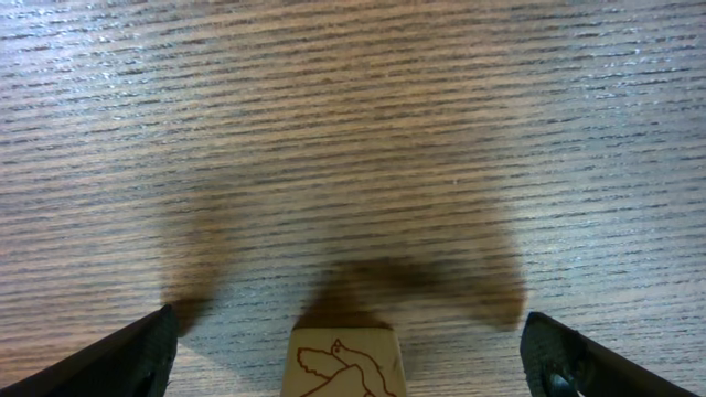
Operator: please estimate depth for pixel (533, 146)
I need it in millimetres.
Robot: I'd estimate 77 millimetres.
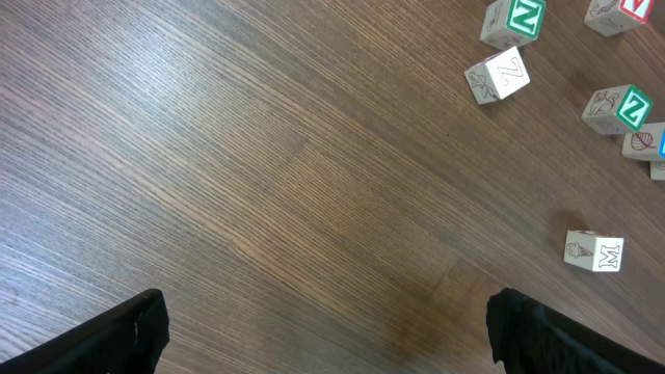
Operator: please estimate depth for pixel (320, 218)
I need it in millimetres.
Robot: I'd estimate 262 millimetres.
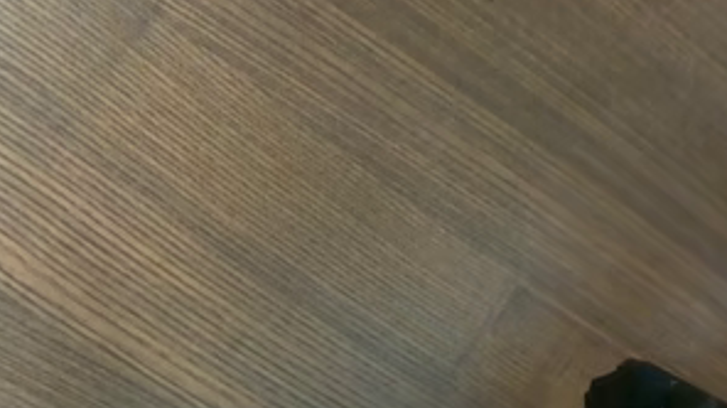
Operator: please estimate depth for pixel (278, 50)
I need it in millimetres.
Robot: I'd estimate 259 millimetres.
